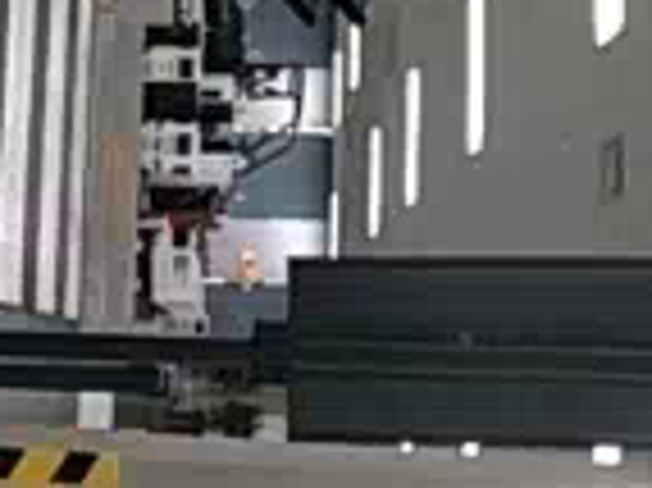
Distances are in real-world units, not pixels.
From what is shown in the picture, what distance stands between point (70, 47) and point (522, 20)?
8.775 feet

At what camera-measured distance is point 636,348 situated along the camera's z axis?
1.798 meters

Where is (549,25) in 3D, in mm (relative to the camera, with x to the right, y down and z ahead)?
(1144, -1168, 5687)

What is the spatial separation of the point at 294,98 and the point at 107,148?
8.136 feet

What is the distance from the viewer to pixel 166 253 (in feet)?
31.113

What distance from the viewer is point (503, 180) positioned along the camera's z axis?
21.037 feet

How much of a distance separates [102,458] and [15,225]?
7.846ft

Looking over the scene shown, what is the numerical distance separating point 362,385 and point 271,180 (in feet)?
26.596

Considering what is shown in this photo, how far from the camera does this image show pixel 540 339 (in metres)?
1.816

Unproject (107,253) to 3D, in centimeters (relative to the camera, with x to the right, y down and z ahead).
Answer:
(-168.1, 6.7, 743.5)

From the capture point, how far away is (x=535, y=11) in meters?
5.948

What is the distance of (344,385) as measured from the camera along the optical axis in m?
1.788

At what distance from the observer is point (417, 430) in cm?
185.8

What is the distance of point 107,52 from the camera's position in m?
7.271

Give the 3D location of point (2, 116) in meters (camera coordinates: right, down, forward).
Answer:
(-1.416, -0.566, 4.180)

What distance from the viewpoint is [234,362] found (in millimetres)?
1728

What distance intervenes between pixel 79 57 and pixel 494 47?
268.4 cm
